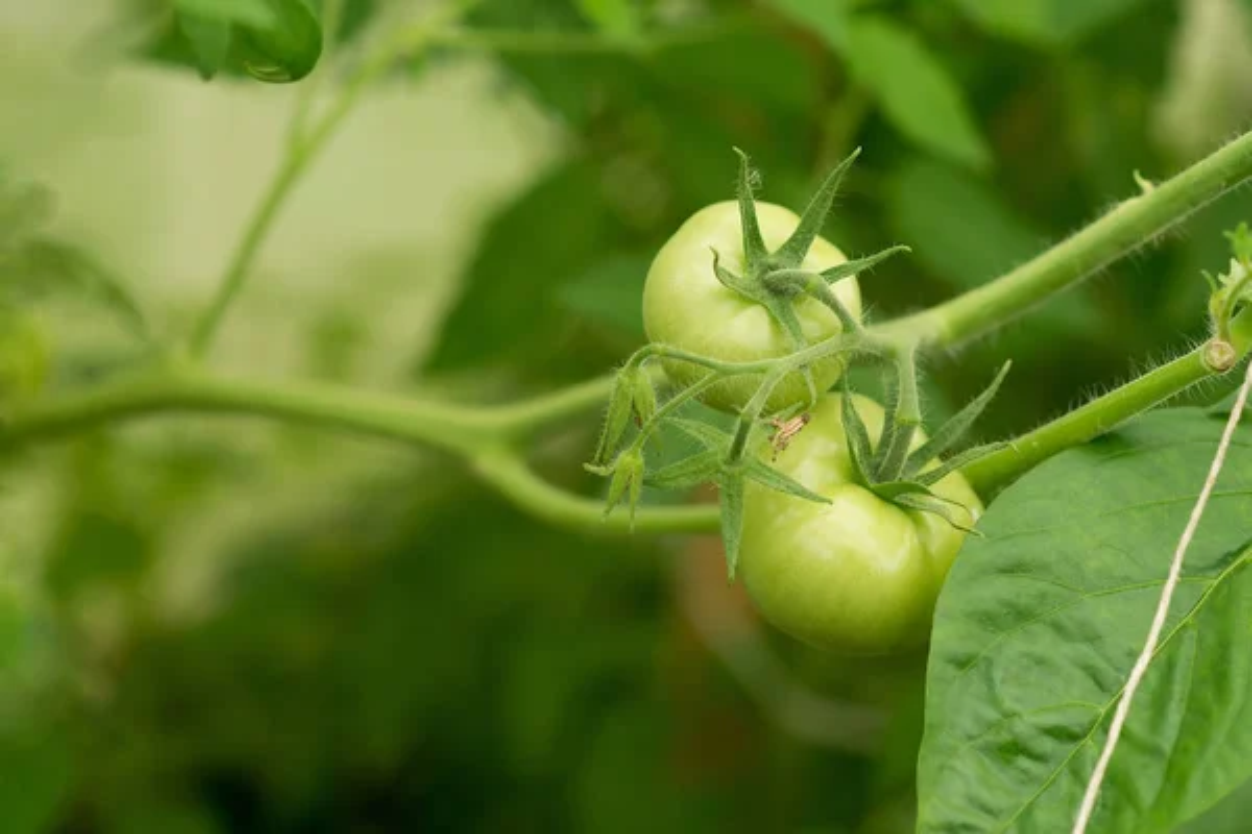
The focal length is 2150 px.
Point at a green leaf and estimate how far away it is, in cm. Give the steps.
Pixel: (900, 80)
Endpoints: (779, 1), (990, 161)
Apparent size = √((990 − 779)² + (161 − 1)²) = 265 px
Physical size ≈ 8.8 cm
Depth = focal length × physical size ÷ apparent size = 2150 × 8.8 ÷ 265 = 71.4 cm
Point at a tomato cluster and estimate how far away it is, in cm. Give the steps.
Pixel: (798, 536)
Endpoints: (693, 215), (898, 649)
Apparent size = √((898 − 693)² + (649 − 215)²) = 480 px
Physical size ≈ 10.6 cm
Depth = focal length × physical size ÷ apparent size = 2150 × 10.6 ÷ 480 = 47.5 cm
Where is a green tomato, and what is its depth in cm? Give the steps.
Pixel: (846, 547)
Endpoints: (791, 440), (900, 649)
Apparent size = √((900 − 791)² + (649 − 440)²) = 236 px
Physical size ≈ 5.2 cm
Depth = focal length × physical size ÷ apparent size = 2150 × 5.2 ÷ 236 = 47.4 cm
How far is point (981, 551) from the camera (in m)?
0.462
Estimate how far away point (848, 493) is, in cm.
47.8
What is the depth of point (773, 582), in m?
0.480
